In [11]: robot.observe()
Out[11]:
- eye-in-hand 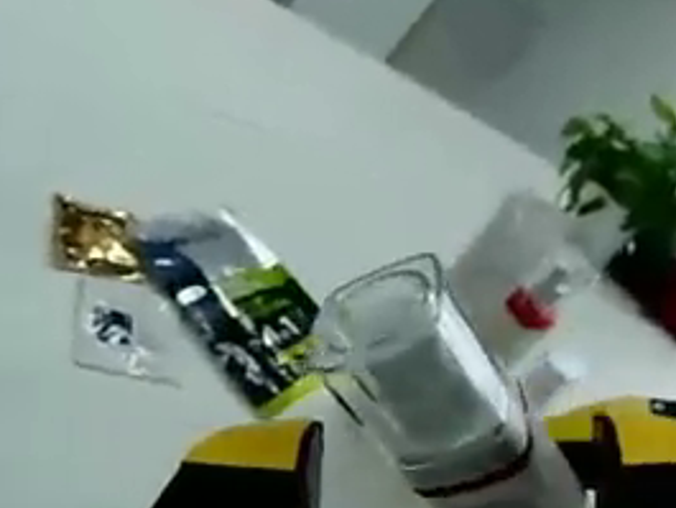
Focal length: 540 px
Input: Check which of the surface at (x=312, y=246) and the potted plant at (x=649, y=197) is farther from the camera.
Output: The potted plant at (x=649, y=197).
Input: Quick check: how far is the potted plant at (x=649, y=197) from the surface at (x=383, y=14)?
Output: Roughly 249.5 cm.
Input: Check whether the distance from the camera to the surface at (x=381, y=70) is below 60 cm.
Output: No.
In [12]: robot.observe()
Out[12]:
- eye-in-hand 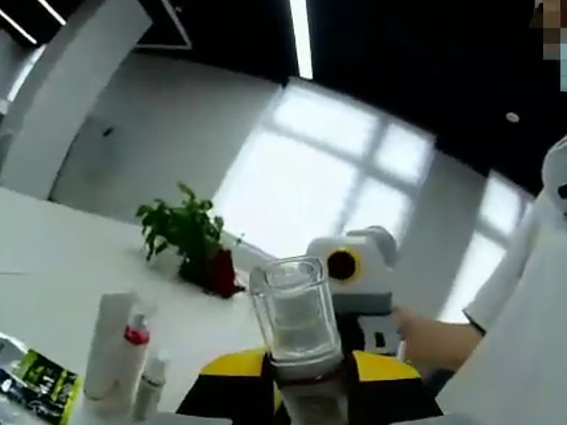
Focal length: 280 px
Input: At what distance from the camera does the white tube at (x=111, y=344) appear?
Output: Roughly 25.4 cm.
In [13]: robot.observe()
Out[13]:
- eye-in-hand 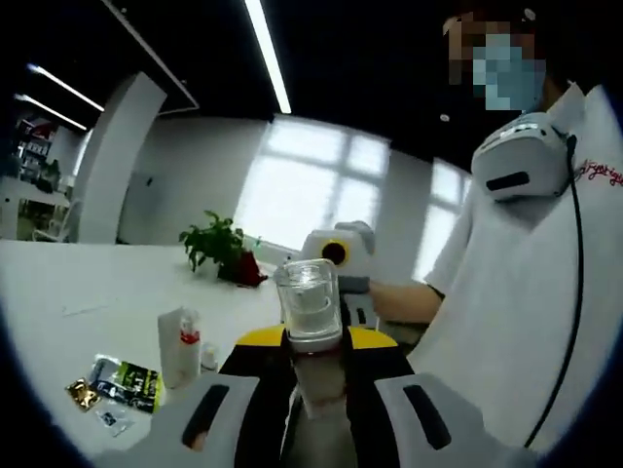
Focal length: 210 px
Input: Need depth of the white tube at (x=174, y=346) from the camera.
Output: Roughly 23.7 cm.
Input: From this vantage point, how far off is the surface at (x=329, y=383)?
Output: Roughly 10.3 cm.
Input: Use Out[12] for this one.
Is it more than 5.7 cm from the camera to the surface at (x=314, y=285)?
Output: Yes.
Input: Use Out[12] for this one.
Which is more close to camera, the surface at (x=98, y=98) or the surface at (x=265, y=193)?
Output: The surface at (x=265, y=193).
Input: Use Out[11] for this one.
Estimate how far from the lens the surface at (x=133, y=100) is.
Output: Roughly 47.6 cm.
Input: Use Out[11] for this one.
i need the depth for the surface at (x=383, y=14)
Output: Roughly 297.7 cm.
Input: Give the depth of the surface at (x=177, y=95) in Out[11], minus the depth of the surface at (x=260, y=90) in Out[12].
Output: -240.2 cm.
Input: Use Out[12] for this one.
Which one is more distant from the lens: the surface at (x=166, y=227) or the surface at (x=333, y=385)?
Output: The surface at (x=166, y=227).
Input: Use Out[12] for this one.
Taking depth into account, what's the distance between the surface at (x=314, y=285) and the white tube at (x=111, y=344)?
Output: Roughly 29.7 cm.
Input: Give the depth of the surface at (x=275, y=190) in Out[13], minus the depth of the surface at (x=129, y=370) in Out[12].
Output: 234.6 cm.
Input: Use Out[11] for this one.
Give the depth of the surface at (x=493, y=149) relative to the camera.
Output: Roughly 128.0 cm.
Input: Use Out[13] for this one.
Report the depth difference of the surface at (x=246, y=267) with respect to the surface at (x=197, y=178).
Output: Roughly -147.5 cm.
